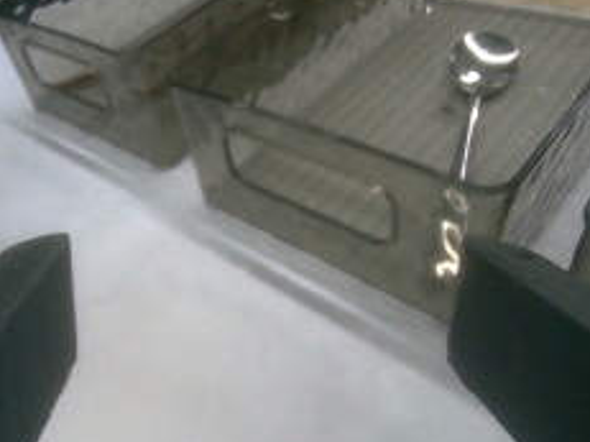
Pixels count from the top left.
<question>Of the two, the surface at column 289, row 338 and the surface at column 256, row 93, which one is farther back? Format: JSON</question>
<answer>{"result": "surface at column 256, row 93"}</answer>
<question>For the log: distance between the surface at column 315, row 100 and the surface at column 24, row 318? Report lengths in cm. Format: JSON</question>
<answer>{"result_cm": 29.8}</answer>
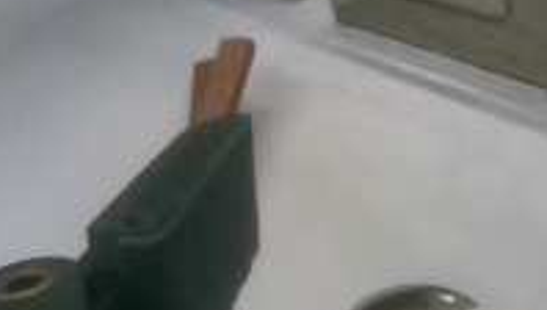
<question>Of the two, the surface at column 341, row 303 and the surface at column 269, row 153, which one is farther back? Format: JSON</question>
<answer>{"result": "surface at column 269, row 153"}</answer>
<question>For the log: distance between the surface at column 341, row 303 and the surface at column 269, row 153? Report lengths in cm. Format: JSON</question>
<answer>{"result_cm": 8.6}</answer>
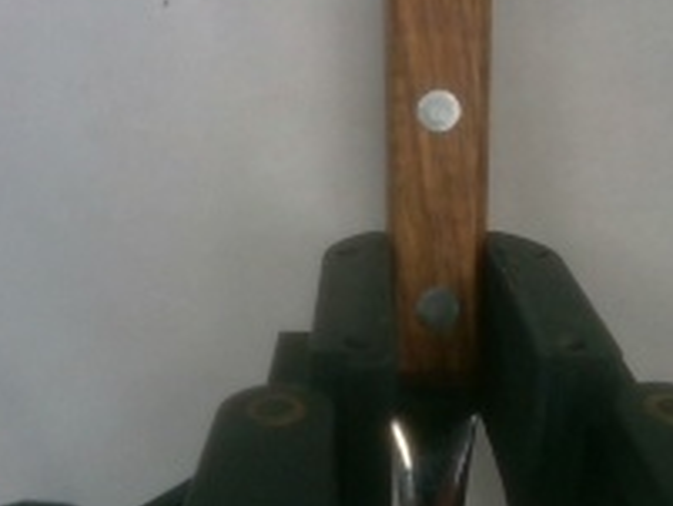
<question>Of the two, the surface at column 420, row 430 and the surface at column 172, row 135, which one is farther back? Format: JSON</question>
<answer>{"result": "surface at column 172, row 135"}</answer>
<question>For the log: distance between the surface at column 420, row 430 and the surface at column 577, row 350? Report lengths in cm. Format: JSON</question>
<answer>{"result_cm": 2.5}</answer>
